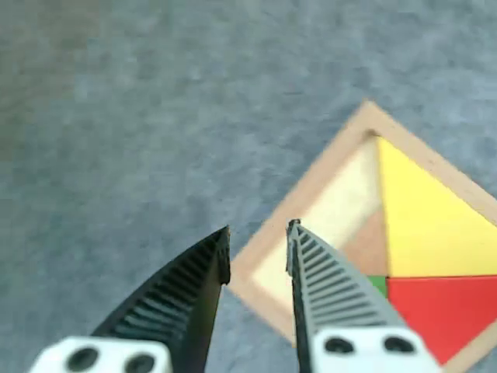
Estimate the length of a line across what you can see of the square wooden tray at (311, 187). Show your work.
Actual size ≈ 12.3 cm
Edges: (293, 188), (489, 351)
Apparent size = √((489 − 293)² + (351 − 188)²) = 255 px
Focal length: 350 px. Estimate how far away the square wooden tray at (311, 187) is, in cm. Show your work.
Depth = focal length × actual size ÷ apparent size = 350 × 12.3 ÷ 255 = 16.9 cm
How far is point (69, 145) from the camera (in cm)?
20.6
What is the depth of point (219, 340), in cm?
20.6
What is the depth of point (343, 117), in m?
0.172
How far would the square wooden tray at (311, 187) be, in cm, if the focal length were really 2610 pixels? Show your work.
Depth = focal length × actual size ÷ apparent size = 2610 × 12.3 ÷ 255 = 125.9 cm
